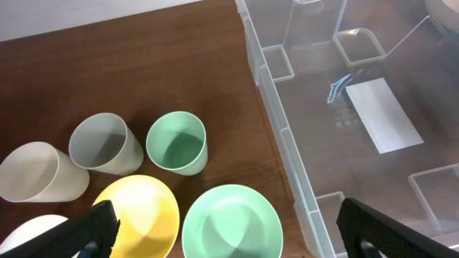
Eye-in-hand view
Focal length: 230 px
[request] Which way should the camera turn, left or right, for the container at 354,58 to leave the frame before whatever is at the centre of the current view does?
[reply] Left.
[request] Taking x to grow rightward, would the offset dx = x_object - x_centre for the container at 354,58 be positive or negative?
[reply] Positive.
